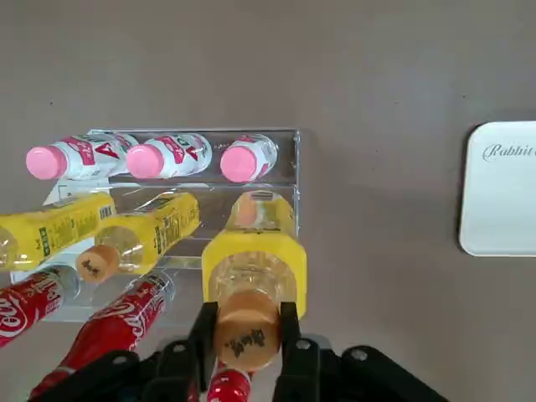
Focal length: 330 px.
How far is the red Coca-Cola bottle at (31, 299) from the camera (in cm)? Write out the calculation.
Real span ~ 5.3 cm
Edges: (19, 282), (44, 317)
Span in pixels = sqrt((44 - 19)**2 + (317 - 282)**2) = 43 px
Depth = focal length * real span / span in pixels = 330 * 5.3 / 43 = 40.7 cm
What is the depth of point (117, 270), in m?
0.305
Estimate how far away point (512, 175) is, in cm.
52.2
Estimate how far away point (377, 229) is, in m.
0.562
